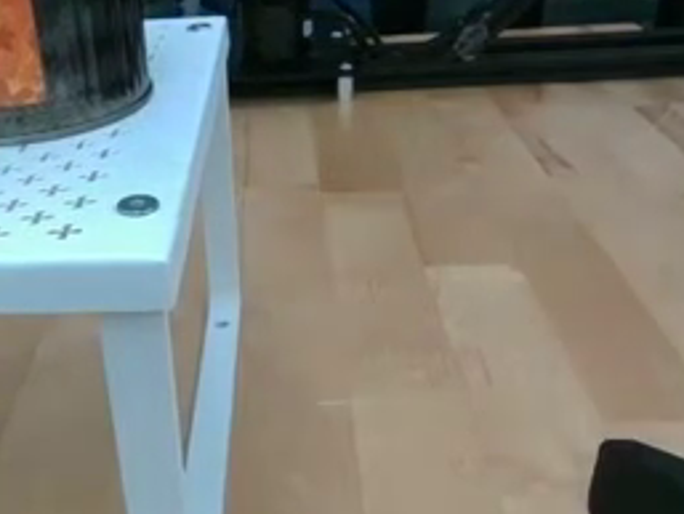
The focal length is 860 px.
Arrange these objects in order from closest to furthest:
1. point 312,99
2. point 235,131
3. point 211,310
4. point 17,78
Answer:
point 17,78, point 211,310, point 235,131, point 312,99

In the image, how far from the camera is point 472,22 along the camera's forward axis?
2.393ft

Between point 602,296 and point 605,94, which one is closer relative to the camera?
point 602,296

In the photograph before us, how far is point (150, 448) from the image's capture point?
198 mm

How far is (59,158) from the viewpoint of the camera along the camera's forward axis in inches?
8.70

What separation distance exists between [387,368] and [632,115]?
0.379 meters

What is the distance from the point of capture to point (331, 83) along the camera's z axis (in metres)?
0.725

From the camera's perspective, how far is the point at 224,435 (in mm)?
328

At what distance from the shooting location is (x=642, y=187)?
0.552 m

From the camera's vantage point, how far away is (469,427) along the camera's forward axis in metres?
0.344

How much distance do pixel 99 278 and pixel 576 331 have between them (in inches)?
11.18

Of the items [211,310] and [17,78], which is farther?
[211,310]

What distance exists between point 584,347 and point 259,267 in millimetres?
164

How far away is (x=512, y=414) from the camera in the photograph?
35.2 cm

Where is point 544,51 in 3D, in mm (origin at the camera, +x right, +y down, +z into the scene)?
(161, -167, 760)

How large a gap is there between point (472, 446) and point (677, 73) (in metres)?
0.527

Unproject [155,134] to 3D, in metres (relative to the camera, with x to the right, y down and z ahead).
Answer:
(-0.052, -0.034, 0.236)

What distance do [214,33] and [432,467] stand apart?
0.185 meters

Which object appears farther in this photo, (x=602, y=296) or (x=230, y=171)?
(x=602, y=296)

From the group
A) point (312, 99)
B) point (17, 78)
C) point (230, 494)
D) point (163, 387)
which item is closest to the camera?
point (163, 387)

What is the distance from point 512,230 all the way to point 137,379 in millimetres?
341

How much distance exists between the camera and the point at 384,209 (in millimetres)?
523

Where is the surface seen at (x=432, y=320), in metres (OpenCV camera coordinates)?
(0.040, 0.030, 0.413)
